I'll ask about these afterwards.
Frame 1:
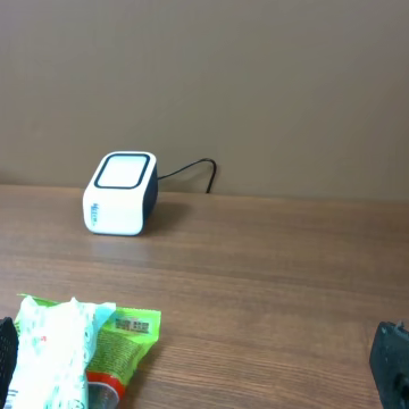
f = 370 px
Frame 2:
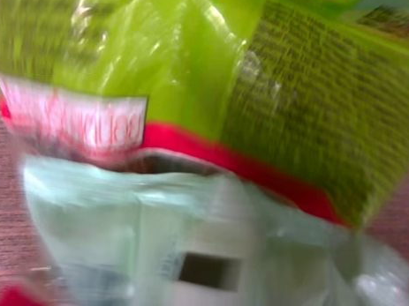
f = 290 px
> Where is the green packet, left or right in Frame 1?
left
